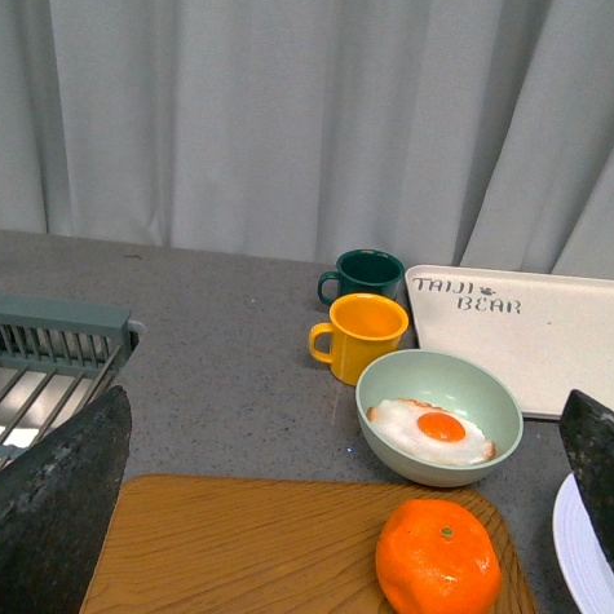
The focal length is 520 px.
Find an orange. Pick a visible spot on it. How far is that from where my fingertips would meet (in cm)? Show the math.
Where the fingertips would meet: pixel (346, 405), depth: about 10.2 cm
Orange: pixel (437, 557), depth: about 29.7 cm
Forward = object depth - fingertip depth = 29.7 - 10.2 = 19.5 cm
Right of the fingertips: about 7.3 cm
Down from the fingertips: about 12.4 cm
Distance = sqrt(forward^2 + right^2 + down^2) = sqrt(19.5^2 + 7.3^2 + 12.4^2) = 24.2 cm
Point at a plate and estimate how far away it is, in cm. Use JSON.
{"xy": [579, 556], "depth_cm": 34.5}
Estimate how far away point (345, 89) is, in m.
0.601
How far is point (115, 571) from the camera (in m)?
0.330
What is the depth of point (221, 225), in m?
0.713
